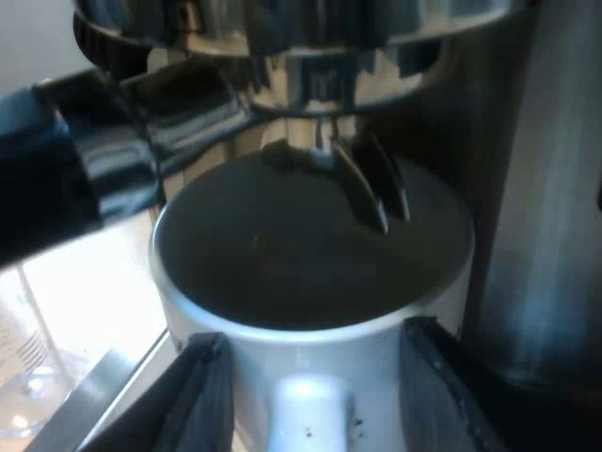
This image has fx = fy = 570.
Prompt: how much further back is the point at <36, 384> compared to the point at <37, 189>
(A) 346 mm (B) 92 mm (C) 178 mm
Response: (C)

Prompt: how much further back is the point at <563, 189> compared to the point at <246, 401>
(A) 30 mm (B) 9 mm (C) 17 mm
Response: (A)

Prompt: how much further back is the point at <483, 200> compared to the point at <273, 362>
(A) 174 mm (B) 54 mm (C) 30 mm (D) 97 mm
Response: (B)

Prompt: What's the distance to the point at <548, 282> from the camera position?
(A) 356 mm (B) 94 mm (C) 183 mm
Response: (C)

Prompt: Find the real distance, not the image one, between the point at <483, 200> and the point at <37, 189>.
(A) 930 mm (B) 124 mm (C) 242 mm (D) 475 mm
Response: (B)

